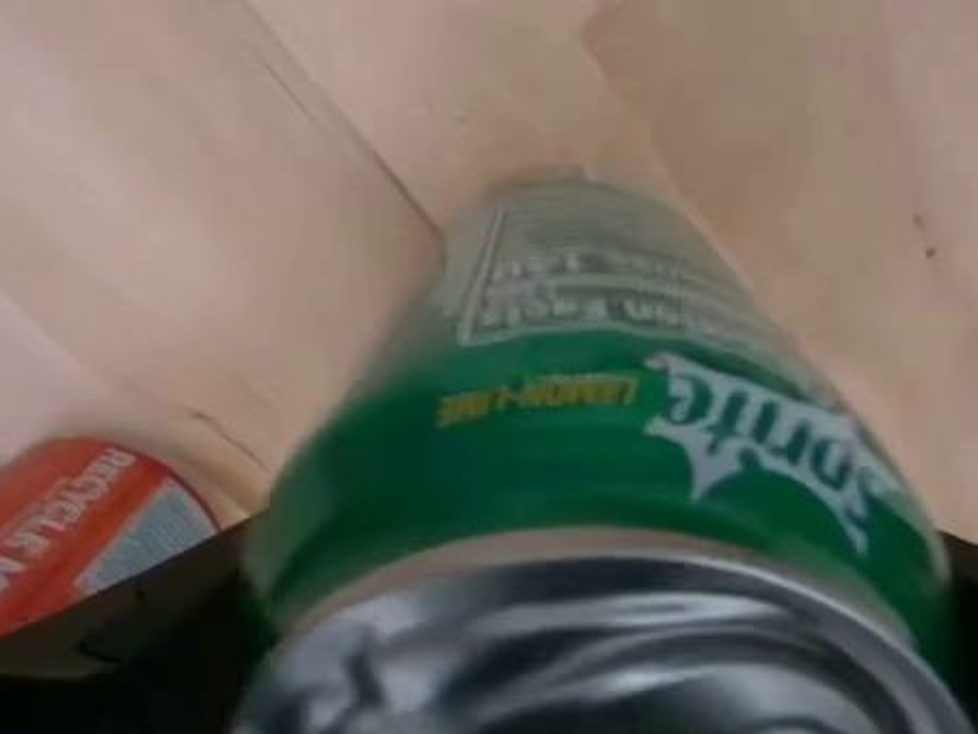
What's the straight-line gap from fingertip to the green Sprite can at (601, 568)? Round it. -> about 6 centimeters
